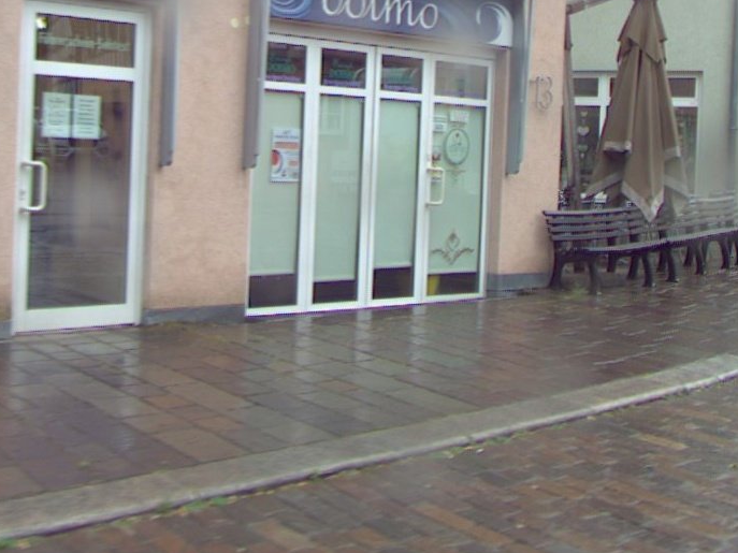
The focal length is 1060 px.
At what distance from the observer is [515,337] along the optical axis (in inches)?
416

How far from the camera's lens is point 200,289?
801 cm

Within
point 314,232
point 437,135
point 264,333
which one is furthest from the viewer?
point 437,135

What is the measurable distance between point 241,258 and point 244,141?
0.92m

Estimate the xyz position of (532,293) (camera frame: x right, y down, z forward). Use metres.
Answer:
(1.55, 0.14, 10.70)

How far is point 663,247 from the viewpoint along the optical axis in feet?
47.7

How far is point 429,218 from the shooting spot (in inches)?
392

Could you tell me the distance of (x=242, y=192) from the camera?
26.9 feet

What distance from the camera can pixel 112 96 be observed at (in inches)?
314

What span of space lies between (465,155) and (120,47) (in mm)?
3726

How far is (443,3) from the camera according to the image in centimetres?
950

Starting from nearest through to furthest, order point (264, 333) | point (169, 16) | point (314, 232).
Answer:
point (169, 16) → point (264, 333) → point (314, 232)

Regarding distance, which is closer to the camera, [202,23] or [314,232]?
[202,23]

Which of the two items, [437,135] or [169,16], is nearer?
[169,16]

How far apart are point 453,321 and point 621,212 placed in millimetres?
2681

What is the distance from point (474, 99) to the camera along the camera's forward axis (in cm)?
1026

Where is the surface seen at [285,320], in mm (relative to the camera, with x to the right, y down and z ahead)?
(-662, 329, 8305)

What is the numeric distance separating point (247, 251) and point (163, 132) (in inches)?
53.4

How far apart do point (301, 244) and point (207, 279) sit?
1034 mm

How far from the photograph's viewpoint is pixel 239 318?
8216mm

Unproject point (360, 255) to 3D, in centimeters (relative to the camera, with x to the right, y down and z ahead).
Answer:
(-9, -18, 932)

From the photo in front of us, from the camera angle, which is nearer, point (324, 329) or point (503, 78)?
point (324, 329)

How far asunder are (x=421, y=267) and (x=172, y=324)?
293 cm
